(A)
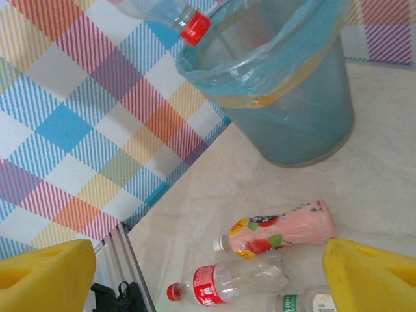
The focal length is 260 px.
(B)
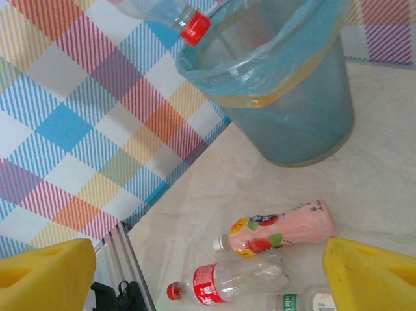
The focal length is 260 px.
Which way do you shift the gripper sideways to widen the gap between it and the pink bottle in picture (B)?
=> left
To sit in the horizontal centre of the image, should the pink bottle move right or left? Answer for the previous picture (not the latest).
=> left
